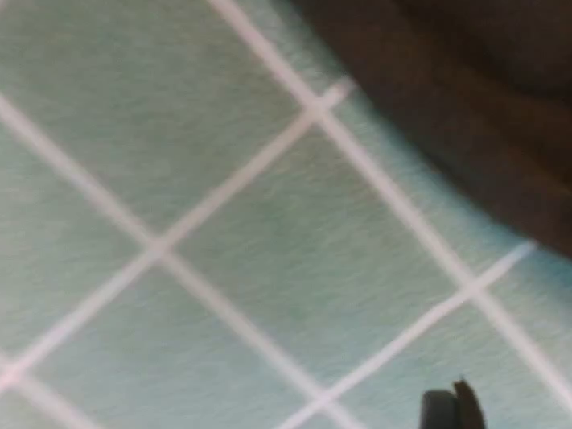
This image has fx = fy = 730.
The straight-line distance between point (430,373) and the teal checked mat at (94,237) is 7 centimetres.
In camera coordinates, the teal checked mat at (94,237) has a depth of 14 centimetres.
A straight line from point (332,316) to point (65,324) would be 5 centimetres long.
